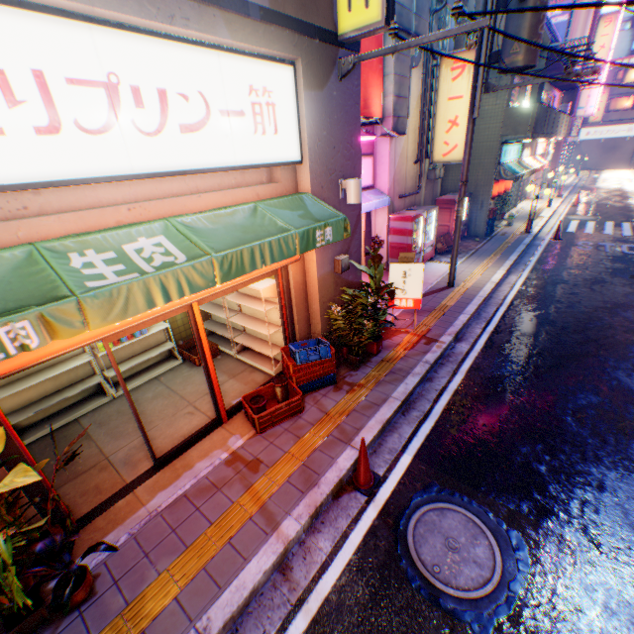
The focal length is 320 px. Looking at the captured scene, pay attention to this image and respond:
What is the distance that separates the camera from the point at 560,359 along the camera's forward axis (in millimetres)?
6938

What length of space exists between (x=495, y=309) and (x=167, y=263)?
29.5 feet

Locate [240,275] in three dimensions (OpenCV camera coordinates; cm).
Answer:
(-91, -49, 377)

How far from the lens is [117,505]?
172 inches

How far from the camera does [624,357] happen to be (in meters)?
6.84

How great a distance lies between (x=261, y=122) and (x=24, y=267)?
3379mm

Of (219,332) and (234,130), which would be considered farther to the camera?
(219,332)

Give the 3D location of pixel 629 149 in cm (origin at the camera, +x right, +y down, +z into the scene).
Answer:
(4215, -2264, 4275)

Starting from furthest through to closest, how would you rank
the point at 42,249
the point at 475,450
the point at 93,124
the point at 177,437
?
the point at 177,437 → the point at 475,450 → the point at 93,124 → the point at 42,249

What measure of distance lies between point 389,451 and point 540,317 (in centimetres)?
643

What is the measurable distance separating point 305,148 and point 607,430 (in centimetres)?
673

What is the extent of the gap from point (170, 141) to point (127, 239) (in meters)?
1.25

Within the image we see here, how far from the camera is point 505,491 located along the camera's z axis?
438cm

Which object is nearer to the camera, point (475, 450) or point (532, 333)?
point (475, 450)

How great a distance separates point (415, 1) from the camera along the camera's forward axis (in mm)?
8812

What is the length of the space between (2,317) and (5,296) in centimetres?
26

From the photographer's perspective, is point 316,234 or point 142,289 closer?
point 142,289

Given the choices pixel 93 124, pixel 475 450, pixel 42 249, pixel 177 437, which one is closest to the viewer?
pixel 42 249

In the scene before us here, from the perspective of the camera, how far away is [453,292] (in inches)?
393

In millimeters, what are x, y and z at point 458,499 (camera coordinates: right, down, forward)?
(1926, 2493, 4324)

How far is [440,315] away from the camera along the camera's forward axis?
8664mm

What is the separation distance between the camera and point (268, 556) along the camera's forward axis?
3.68m

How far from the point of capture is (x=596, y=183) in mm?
32250
